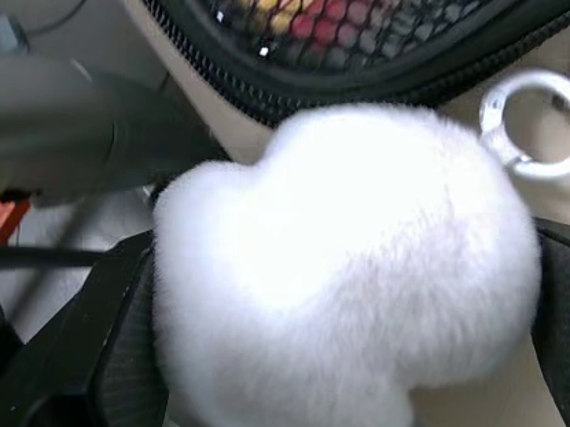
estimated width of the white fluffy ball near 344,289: 2.4 inches.
